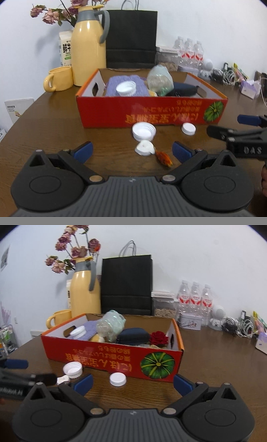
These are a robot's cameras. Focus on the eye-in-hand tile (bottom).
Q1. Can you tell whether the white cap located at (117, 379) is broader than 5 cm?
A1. No

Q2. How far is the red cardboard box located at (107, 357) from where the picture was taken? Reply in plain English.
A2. The z-distance from the camera to the red cardboard box located at (107, 357) is 22.2 cm.

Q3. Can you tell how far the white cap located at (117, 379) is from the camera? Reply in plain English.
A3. Along the camera's viewing axis, the white cap located at (117, 379) is 21.4 cm out.

